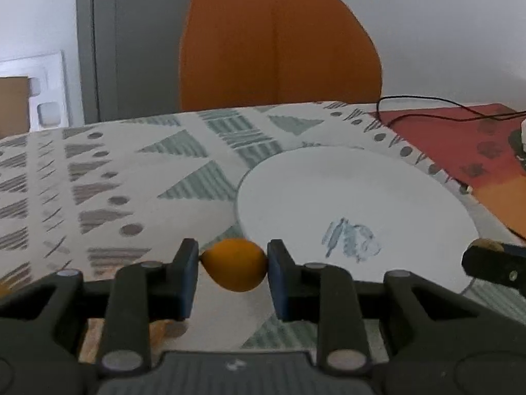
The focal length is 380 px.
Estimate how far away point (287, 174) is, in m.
0.344
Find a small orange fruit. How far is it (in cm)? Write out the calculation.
Location: (234, 263)
Opposite edges: (221, 241), (253, 288)
Apparent span = √((253 − 221)² + (288 − 241)²) = 57 px
Actual span ≈ 2.1 cm
Depth = focal length × actual span / apparent span = 380 × 2.1 / 57 = 14.0 cm
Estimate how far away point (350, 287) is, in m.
0.090
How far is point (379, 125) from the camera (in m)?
0.489
